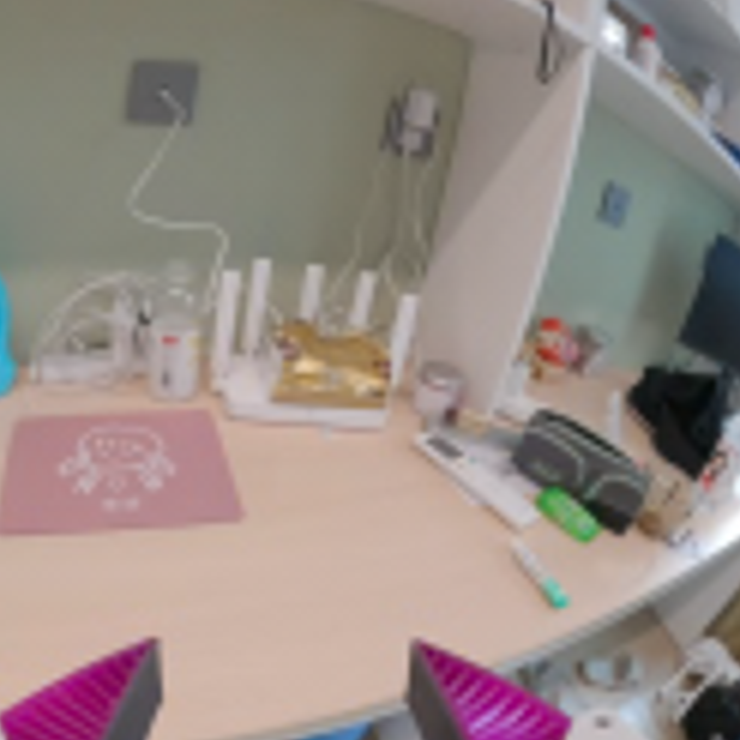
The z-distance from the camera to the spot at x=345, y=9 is 639 millimetres.
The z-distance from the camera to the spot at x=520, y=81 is 667 millimetres.
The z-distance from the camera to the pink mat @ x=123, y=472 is 525 millimetres.
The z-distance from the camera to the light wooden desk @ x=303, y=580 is 461 millimetres.
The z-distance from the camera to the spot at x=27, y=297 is 633 millimetres.
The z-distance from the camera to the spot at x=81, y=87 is 542 millimetres.
